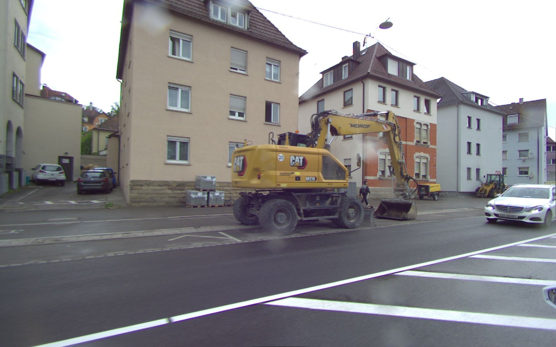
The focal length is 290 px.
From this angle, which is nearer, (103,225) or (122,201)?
(103,225)

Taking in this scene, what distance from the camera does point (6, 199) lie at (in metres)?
13.4

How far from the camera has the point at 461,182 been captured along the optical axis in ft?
104

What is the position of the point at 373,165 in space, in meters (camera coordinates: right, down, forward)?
(7.87, -0.81, 23.89)

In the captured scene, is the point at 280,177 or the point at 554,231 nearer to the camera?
the point at 280,177

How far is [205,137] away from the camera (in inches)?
640

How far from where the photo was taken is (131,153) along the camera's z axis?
14.3 metres

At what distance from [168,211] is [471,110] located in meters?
35.2

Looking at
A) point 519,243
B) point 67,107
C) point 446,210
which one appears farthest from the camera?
point 67,107

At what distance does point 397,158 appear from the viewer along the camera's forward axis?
12.5m

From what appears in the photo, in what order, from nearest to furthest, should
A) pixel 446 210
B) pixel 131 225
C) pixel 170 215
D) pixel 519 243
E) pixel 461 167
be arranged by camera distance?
pixel 519 243 → pixel 131 225 → pixel 170 215 → pixel 446 210 → pixel 461 167

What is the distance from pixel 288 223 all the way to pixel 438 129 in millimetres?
32008

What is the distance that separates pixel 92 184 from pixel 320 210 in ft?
46.4

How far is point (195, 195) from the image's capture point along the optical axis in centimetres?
1446

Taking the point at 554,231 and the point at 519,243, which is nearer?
the point at 519,243

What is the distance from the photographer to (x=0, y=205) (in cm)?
1215

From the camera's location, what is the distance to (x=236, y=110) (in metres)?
17.6

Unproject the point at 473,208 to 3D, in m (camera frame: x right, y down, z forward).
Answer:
(11.24, 1.84, 16.54)

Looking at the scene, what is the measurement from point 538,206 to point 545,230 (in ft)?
7.58

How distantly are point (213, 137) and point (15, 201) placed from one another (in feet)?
31.1

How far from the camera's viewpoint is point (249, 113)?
1776cm

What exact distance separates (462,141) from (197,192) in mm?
30666

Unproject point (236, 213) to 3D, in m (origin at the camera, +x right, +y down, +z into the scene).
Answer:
(-1.47, 1.24, 9.65)
